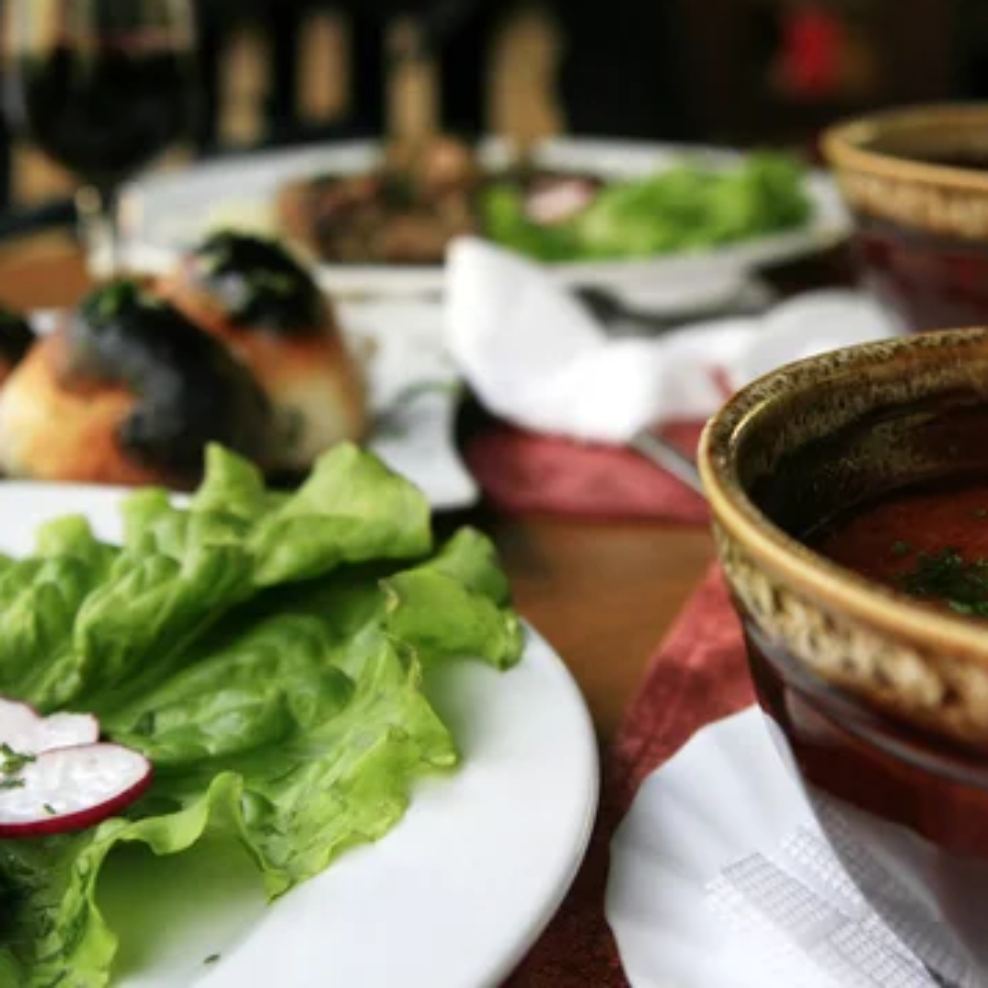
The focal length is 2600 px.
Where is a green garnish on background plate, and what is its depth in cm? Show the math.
Pixel: (658, 213)
Edges: (484, 233), (804, 194)
Span in pixels = sqrt((804 - 484)**2 + (233 - 194)**2) = 322 px
Real span ~ 11.4 cm
Depth = focal length * real span / span in pixels = 2600 * 11.4 / 322 = 92.0 cm
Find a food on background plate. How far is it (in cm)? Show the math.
Pixel: (536, 211)
Edges: (277, 216), (807, 205)
Span in pixels = sqrt((807 - 277)**2 + (216 - 205)**2) = 530 px
Real span ~ 18.9 cm
Depth = focal length * real span / span in pixels = 2600 * 18.9 / 530 = 92.7 cm
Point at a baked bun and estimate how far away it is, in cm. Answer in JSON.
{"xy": [125, 398], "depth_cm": 67.1}
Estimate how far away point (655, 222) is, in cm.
91.5
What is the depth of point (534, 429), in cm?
74.2
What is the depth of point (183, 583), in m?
0.584
